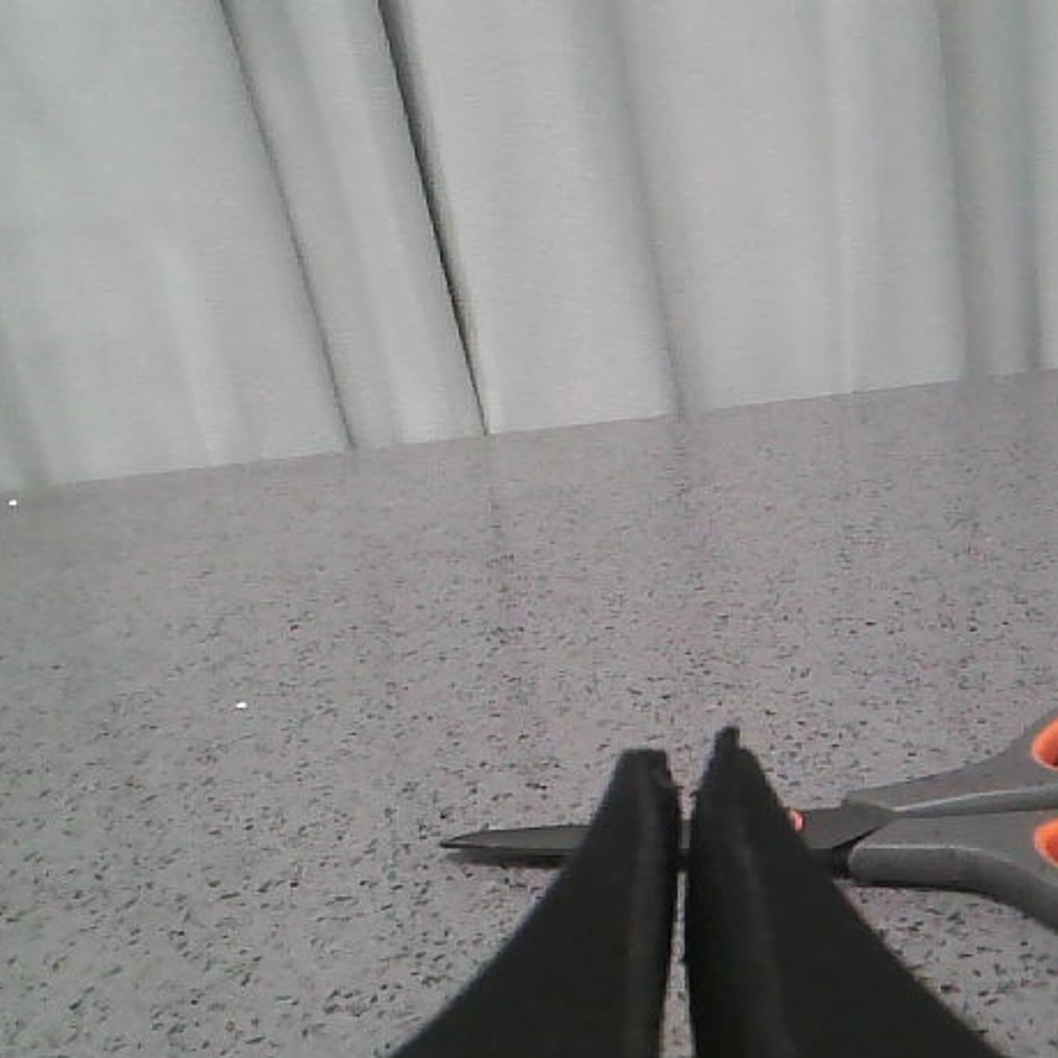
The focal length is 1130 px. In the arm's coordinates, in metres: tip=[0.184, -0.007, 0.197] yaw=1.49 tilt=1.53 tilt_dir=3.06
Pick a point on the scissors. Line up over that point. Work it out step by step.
Scissors: pixel (1003, 828)
Going straight down, the gripper lands: below the picture
Gap right in the picture ≈ 0.063 m
Gap up in the picture ≈ 0.105 m
Picture right, in the arm's axes = (cos(yaw), sin(yaw)) = (cos(1.49), sin(1.49)) = (0.081, 0.997)
Picture up, in the arm's axes = (-sin(yaw), cos(yaw)) = (-0.997, 0.081)
Move = gap right × picture right + gap up × picture up = 0.063 × (0.081, 0.997) + 0.105 × (-0.997, 0.081) = (-0.100, 0.071) m
Target = tip + move = (0.184, -0.007) + (-0.100, 0.071) = (0.084, 0.064) m
Distance to move = √((-0.100)² + 0.071²) = 0.123 m
Lined up before the move (within 0.02 m)? 0.123 ≥ 0.02, so no
